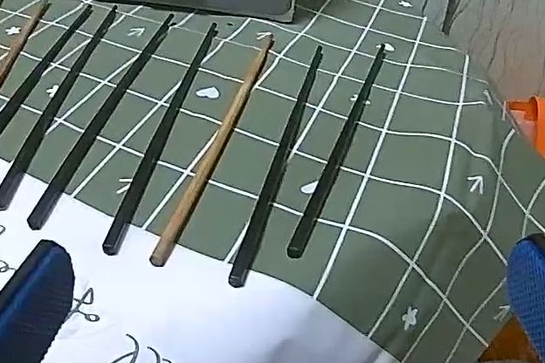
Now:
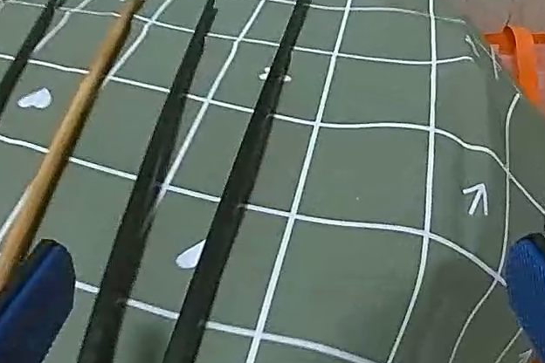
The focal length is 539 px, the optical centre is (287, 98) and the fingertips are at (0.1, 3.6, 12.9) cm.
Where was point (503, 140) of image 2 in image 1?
[499, 156]
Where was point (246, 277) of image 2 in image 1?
[340, 202]
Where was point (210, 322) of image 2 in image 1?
[320, 219]
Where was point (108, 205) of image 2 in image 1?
[261, 156]
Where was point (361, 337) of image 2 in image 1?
[400, 240]
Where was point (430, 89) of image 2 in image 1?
[455, 118]
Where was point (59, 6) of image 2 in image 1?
[214, 36]
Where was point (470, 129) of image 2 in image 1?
[478, 145]
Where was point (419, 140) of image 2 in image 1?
[445, 145]
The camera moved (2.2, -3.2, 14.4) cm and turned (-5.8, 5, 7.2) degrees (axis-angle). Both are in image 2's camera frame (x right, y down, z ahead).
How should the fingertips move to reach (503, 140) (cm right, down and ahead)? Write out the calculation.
Match in image 1: (499, 156)
Lens distortion: noticeable, but triangulation still works here
With the camera's turn undone = (499, 156) rotated by (5.8, -5, -7.2) degrees = (448, 77)
Parallax in y = 77 - 140 = -63 px
Pixels from centre = 77 - 98 = -21 px
Depth = (focal length * move down - pixels from centre * move ahead) / parallax = (539 * (-3.2) - (-21) * 14.4) / (-63) = (-1724.8 - (-302.4)) / (-63) = -1422.4 / (-63) = 22.6 cm
Right of the camera ≈ 9.6 cm
Down from the camera ≈ 1.9 cm
From the fingertips = (right, down, depth) - fingertips = (9.6, 1.9, 22.6) - (0.1, 3.6, 12.9) = (9.5, -1.7, 9.7) cm
Would the fingertips close on that exact spot? no
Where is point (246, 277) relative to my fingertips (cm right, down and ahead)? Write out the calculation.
Match in image 1: (340, 202)
Lens distortion: small
With the camera's turn undone = (340, 202) rotated by (5.8, -5, -7.2) degrees = (301, 142)
Parallax in y = 142 - 277 = -135 px
Pixels from centre = 142 - 98 = 44 px
Depth = (focal length * move down - pixels from centre * move ahead) / parallax = (539 * (-3.2) - 44 * 14.4) / (-135) = (-1724.8 - 633.6) / (-135) = -2358.4 / (-135) = 17.5 cm
Right of the camera ≈ -1.4 cm
Down from the camera ≈ 6.0 cm
From the fingertips = (right, down, depth) - fingertips = (-1.4, 6.0, 17.5) - (0.1, 3.6, 12.9) = (-1.5, 2.4, 4.6) cm
Would the fingertips close on that exact spot? no
